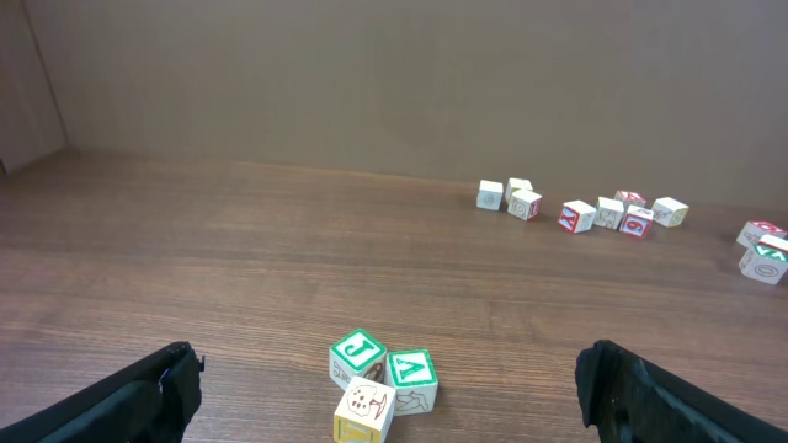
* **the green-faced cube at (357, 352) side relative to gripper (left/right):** left
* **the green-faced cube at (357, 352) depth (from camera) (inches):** 10.9
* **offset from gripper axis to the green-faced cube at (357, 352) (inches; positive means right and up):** (-1.0, -5.1)
